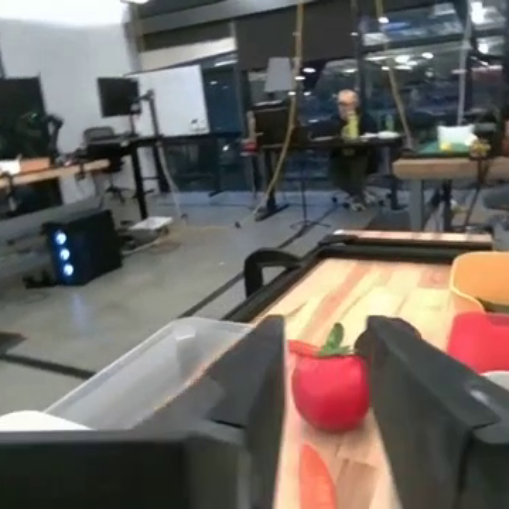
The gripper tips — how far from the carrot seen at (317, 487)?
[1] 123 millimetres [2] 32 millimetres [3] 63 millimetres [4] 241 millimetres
[4]
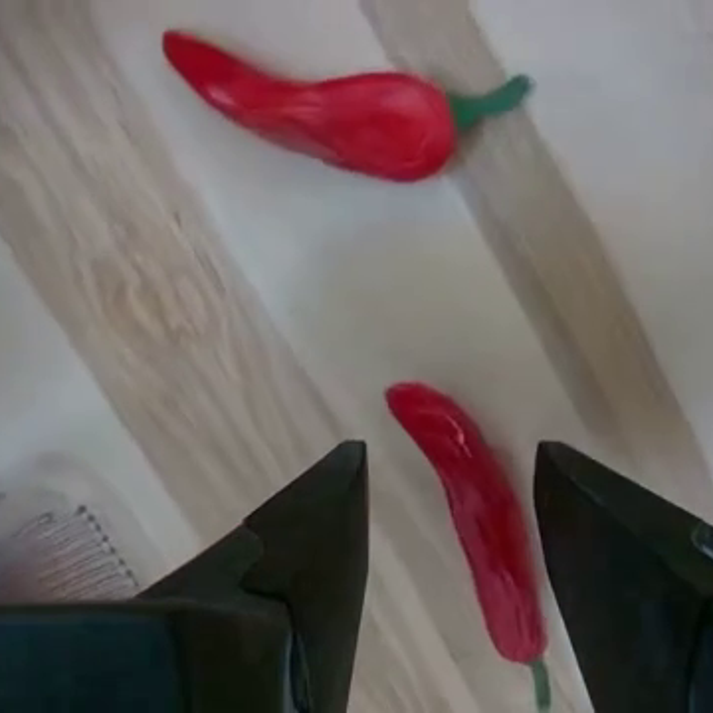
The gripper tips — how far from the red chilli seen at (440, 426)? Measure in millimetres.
11 millimetres
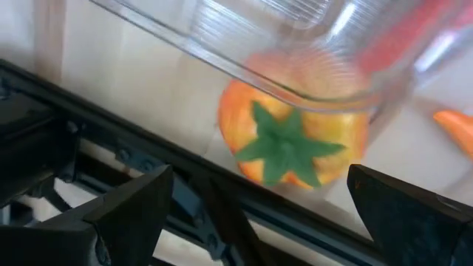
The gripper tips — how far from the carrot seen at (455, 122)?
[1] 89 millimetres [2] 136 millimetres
[2]
